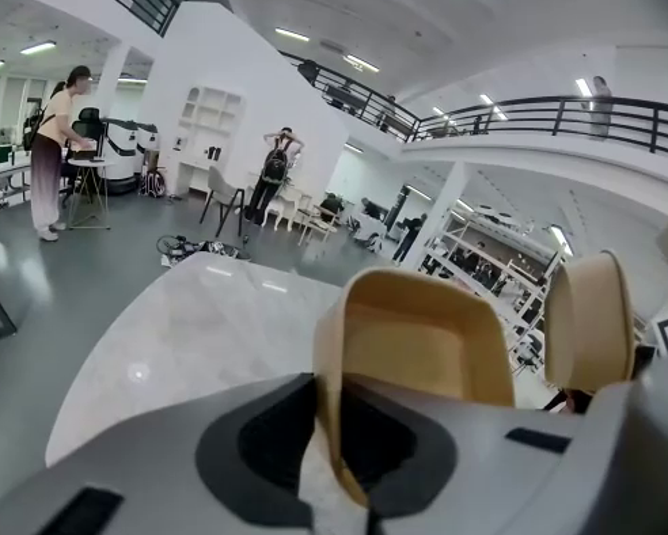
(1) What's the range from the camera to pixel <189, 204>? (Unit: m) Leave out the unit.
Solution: 2.60
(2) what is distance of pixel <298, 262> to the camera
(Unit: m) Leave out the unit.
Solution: 2.50
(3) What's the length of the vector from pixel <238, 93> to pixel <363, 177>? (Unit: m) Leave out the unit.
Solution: 3.28
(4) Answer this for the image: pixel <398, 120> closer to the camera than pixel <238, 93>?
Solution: Nope.
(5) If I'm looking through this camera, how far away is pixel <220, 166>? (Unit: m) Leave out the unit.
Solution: 2.75
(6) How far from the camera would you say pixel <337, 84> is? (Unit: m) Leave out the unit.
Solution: 3.93
